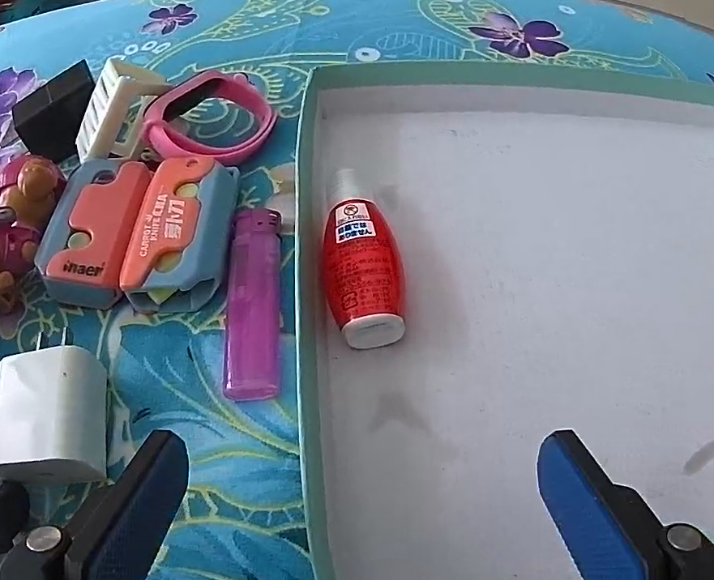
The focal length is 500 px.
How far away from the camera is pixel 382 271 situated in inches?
6.51

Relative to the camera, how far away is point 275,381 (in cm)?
16.1

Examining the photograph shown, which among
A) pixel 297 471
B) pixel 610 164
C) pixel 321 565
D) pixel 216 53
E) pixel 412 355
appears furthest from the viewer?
pixel 216 53

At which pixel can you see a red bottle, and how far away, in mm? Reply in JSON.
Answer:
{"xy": [359, 265], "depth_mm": 167}

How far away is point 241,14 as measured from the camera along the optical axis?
0.303 meters

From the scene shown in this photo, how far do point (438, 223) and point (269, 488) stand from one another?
0.122 m

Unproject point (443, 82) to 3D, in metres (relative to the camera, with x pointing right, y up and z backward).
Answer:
(0.043, 0.103, -0.229)

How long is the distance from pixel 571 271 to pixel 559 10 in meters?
0.249

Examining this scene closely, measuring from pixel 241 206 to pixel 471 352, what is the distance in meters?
0.118

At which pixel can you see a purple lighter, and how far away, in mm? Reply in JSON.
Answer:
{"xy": [251, 305], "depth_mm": 176}

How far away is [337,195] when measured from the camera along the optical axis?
0.190 metres

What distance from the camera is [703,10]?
101.7 cm

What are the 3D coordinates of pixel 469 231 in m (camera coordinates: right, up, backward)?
(0.046, 0.024, -0.200)

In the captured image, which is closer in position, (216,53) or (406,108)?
(406,108)

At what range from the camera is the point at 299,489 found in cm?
14.6

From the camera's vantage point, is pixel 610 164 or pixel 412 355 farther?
pixel 610 164

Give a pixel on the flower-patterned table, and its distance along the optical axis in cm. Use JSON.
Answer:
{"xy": [442, 21], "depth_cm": 29.5}

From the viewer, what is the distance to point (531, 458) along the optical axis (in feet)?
0.487

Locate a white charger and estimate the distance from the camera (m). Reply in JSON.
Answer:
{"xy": [50, 417], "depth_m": 0.133}

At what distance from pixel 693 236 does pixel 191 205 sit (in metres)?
0.228

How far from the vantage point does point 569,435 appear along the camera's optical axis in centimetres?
10.2
